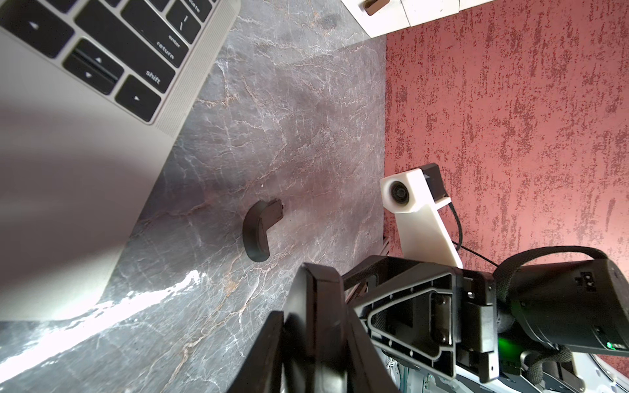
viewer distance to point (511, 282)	18.8cm.
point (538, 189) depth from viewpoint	50.5cm.
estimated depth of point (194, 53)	14.2cm.
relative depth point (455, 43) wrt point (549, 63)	7.5cm.
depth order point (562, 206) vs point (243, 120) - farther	Point (562, 206).
